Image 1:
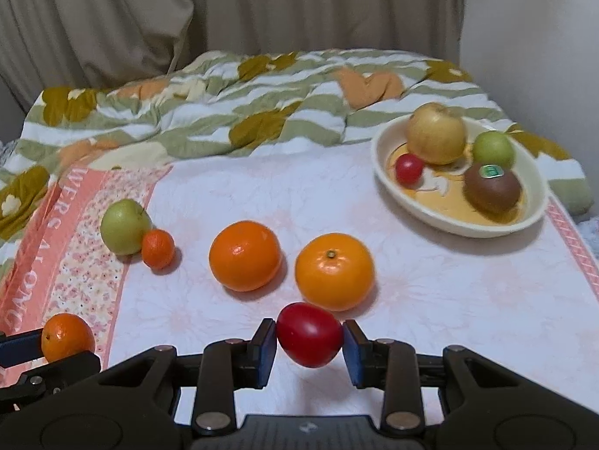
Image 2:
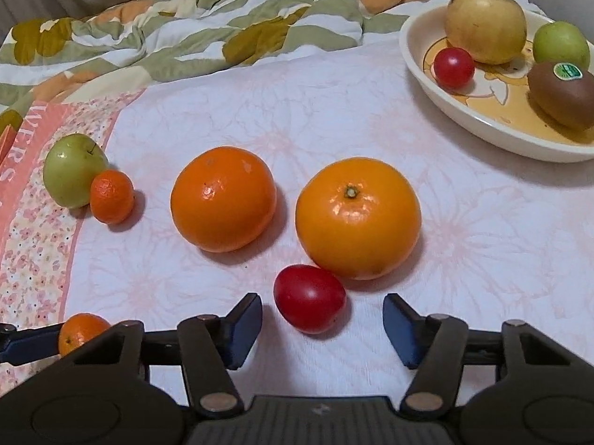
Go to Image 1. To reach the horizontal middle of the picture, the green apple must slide right.
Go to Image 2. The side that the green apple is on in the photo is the left.
